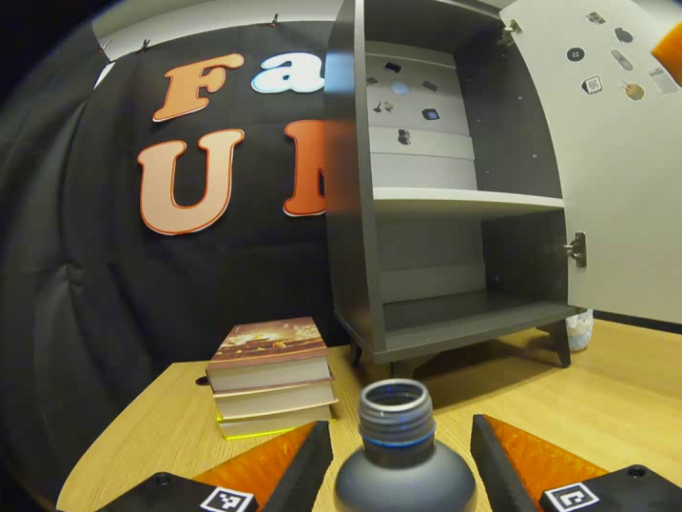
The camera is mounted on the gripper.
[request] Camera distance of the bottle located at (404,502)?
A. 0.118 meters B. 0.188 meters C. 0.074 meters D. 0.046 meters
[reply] C. 0.074 meters
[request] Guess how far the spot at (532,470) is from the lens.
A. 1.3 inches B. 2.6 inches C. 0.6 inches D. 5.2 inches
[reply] B. 2.6 inches
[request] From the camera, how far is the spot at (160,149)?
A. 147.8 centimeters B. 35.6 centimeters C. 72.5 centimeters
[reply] C. 72.5 centimeters
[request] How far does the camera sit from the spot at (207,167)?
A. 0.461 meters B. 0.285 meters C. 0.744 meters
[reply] C. 0.744 meters
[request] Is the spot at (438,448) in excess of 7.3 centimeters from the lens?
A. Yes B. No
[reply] A. Yes
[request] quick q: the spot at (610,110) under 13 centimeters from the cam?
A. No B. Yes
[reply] A. No
